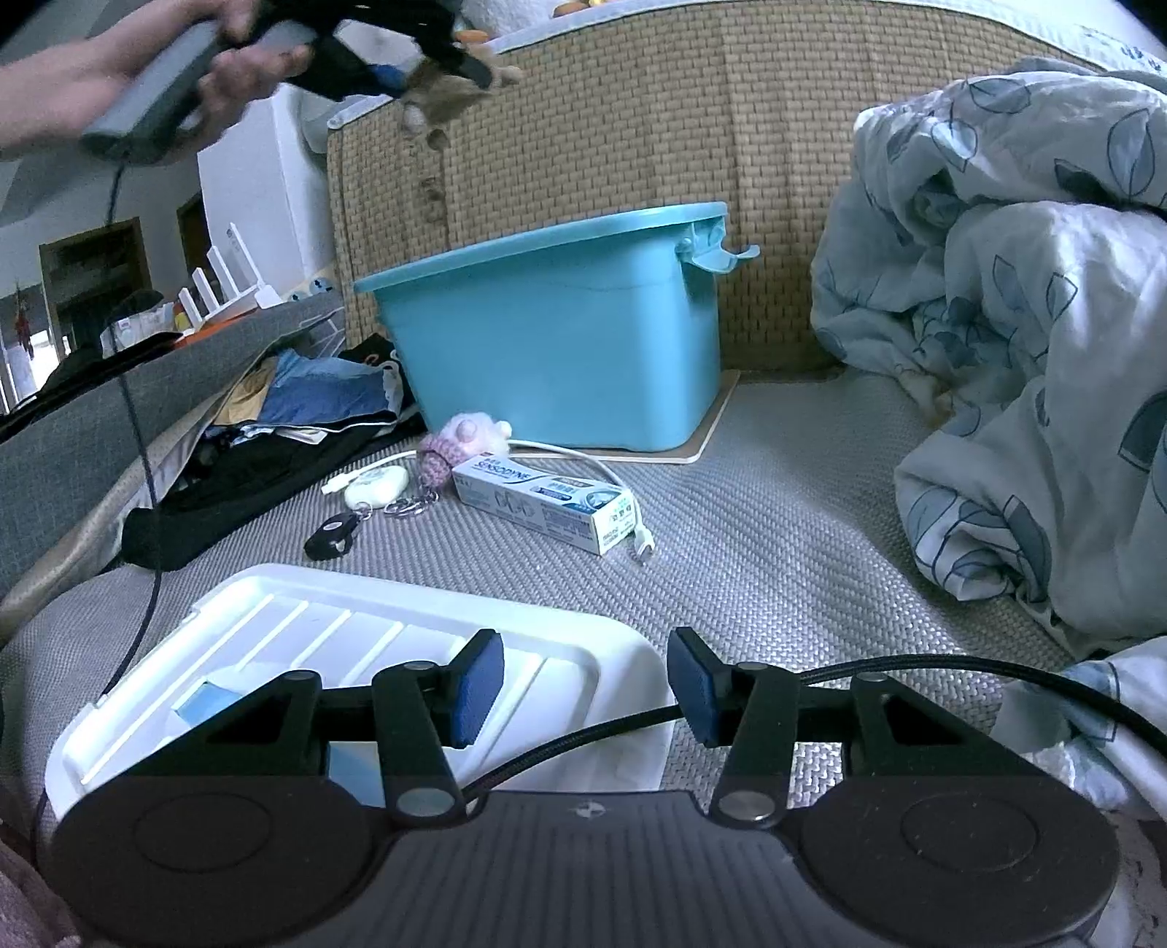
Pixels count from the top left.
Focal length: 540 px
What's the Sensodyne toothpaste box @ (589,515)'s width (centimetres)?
3.1 centimetres.
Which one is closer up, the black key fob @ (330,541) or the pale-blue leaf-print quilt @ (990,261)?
The pale-blue leaf-print quilt.
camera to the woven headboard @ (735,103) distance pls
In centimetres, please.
41.0 centimetres.
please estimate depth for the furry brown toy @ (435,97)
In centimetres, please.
24.5 centimetres.
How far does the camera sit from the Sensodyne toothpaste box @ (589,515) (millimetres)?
256 millimetres.
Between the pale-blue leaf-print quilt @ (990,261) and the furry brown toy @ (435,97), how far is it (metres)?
0.314 metres.
